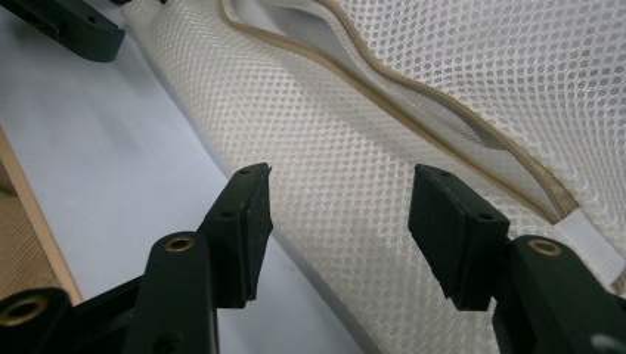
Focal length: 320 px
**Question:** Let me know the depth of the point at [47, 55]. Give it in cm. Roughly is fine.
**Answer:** 20

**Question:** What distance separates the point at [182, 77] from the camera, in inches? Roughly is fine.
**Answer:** 7

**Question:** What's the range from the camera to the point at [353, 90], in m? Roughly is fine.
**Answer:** 0.17

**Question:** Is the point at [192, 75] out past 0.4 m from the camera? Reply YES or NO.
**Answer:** NO

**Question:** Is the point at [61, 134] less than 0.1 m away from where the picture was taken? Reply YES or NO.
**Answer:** NO

